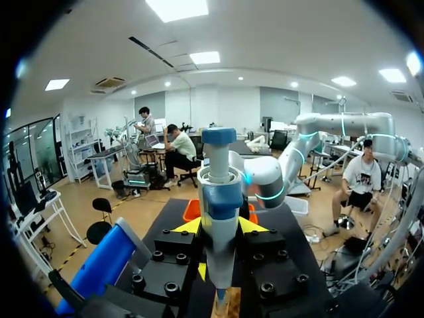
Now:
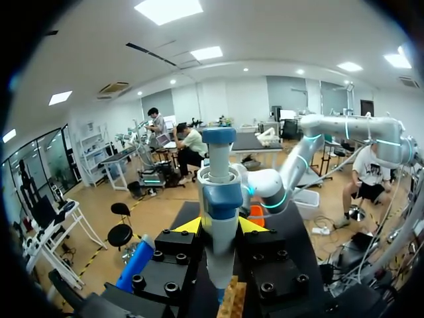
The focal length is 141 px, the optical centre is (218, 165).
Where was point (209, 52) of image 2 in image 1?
[207, 56]
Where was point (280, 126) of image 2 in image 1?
[270, 136]
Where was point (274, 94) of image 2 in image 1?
[266, 105]
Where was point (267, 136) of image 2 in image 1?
[257, 143]
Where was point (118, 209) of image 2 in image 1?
[100, 205]
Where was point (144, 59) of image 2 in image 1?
[144, 56]
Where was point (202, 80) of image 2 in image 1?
[196, 85]
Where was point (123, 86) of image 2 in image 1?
[119, 82]
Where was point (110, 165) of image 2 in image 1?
[97, 163]
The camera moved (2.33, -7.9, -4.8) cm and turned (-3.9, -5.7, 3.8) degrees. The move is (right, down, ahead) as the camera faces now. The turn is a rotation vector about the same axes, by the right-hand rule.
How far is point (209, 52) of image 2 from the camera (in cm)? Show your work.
Match in image 1: (207, 56)
Lens distortion: too large to triangulate
Estimated depth ≈ 217.7 cm
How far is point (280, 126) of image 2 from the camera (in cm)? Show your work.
Match in image 1: (270, 136)
Lens distortion: too large to triangulate
Estimated depth ≈ 434.4 cm
